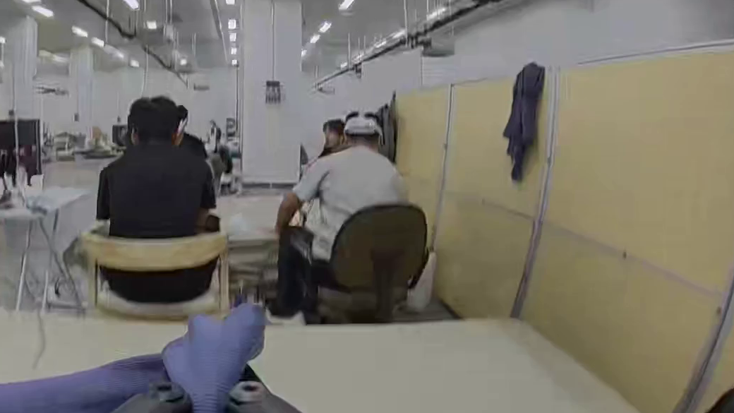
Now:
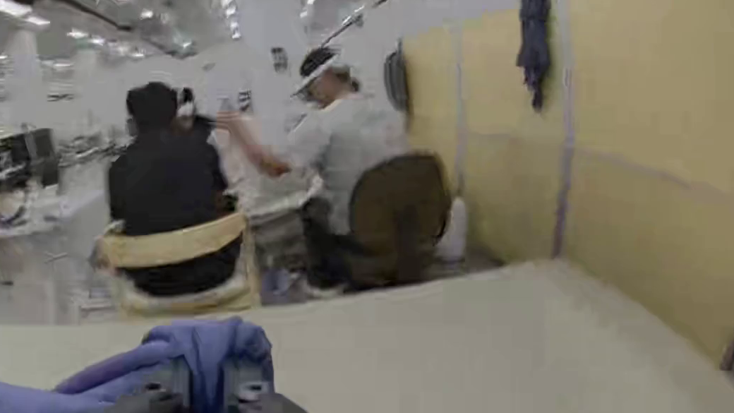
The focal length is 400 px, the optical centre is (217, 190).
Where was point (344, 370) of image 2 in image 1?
[308, 392]
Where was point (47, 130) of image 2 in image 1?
[36, 121]
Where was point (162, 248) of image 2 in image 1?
[147, 254]
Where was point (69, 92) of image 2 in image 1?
[59, 87]
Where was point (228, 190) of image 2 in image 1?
[213, 210]
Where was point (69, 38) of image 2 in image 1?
[71, 34]
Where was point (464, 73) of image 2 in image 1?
[451, 134]
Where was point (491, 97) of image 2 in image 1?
[474, 162]
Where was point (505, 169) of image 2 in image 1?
[477, 231]
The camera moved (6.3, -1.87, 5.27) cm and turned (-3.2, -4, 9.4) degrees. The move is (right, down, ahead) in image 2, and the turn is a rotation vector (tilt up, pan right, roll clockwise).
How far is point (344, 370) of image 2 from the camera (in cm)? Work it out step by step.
In image 1: (308, 392)
Lens distortion: too large to triangulate
Estimated depth: about 79.0 cm
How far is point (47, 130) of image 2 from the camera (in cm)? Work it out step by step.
In image 1: (36, 121)
Lens distortion: too large to triangulate
Estimated depth: about 706.0 cm
